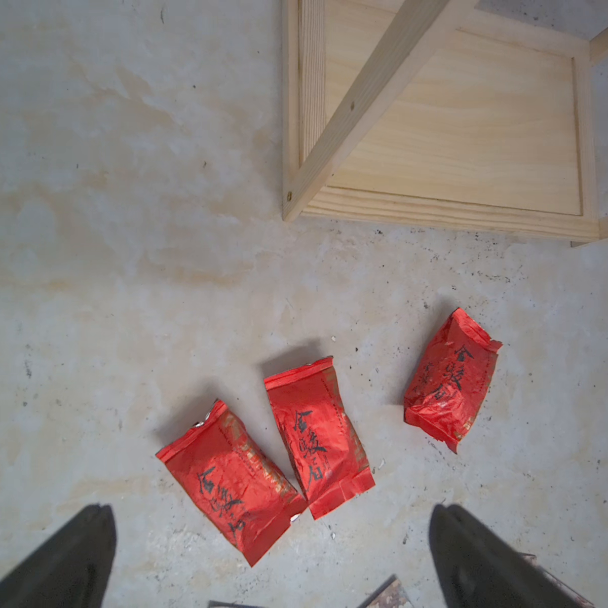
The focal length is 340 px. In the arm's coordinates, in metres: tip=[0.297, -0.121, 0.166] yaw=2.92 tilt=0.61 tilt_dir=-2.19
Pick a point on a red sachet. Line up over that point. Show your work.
Red sachet: at (327, 452)
Where the gripper would land: (209, 420)
Gap right in the image: about 0.083 m
Gap up in the image: about -0.024 m
Image right, in the arm's axes = (cos(yaw), sin(yaw)) = (cos(2.92), sin(2.92)) = (-0.976, 0.220)
Image up, in the arm's axes = (-sin(yaw), cos(yaw)) = (-0.220, -0.976)
Move = gap right * image right + gap up * image up = 0.083 * (-0.976, 0.220) + (-0.024) * (-0.220, -0.976) = (-0.076, 0.042) m
New position = tip + move = (0.297, -0.121) + (-0.076, 0.042) = (0.221, -0.079) m
Length of the move = sqrt((-0.076)^2 + 0.042^2) = 0.087 m
Lined up to begin with (within 0.02 m)? 0.087 >= 0.02, so no
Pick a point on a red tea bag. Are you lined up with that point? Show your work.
Red tea bag: at (451, 381)
Where the gripper would land: (209, 420)
Gap right in the image: about 0.181 m
Gap up in the image: about 0.022 m
Image right, in the arm's axes = (cos(yaw), sin(yaw)) = (cos(2.92), sin(2.92)) = (-0.976, 0.220)
Image up, in the arm's axes = (-sin(yaw), cos(yaw)) = (-0.220, -0.976)
Move = gap right * image right + gap up * image up = 0.181 * (-0.976, 0.220) + 0.022 * (-0.220, -0.976) = (-0.181, 0.018) m
New position = tip + move = (0.297, -0.121) + (-0.181, 0.018) = (0.116, -0.103) m
Length of the move = sqrt((-0.181)^2 + 0.018^2) = 0.182 m
Lined up (within 0.02 m)? 0.182 >= 0.02, so no
